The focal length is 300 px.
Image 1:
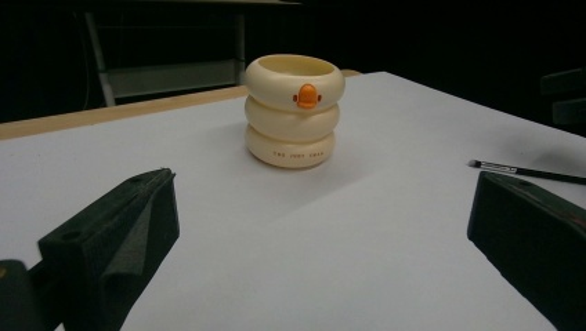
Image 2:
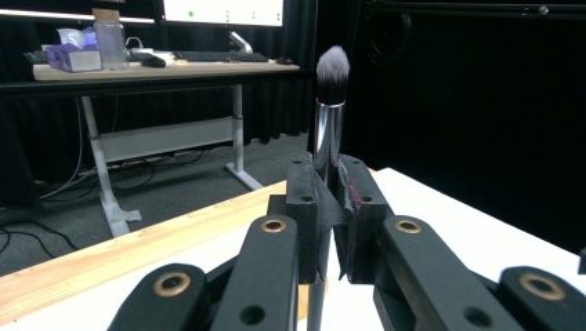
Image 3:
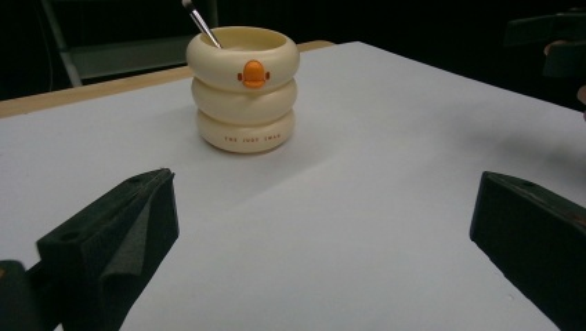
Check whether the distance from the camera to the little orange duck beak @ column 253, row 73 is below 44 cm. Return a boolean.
True
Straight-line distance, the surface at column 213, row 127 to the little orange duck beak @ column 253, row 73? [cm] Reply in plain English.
Approximately 7.1 cm.
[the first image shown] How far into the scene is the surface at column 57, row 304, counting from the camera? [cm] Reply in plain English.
Estimated at 5.5 cm.
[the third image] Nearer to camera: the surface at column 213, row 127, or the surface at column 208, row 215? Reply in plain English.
The surface at column 208, row 215 is the nearer one.
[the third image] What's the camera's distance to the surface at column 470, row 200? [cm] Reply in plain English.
I'd estimate 26.6 cm.
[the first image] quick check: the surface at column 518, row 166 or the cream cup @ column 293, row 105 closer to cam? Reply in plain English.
It's the cream cup @ column 293, row 105.
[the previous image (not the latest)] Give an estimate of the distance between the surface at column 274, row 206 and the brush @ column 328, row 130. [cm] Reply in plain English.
The distance is about 2.8 cm.
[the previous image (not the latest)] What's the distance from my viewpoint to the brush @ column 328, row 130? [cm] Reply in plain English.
The depth is 9.3 cm.
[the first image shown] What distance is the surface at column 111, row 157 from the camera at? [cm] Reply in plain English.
Estimated at 31.1 cm.
